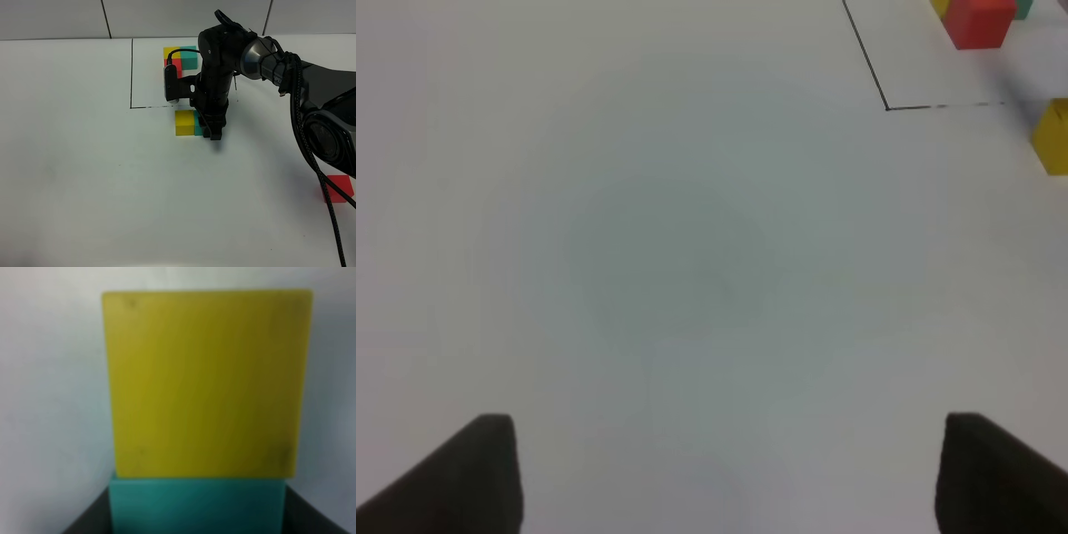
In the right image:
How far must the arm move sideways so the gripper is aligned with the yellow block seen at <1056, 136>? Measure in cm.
21.2 centimeters to the right
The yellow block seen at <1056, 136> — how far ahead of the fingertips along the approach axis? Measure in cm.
roughly 26.0 centimeters
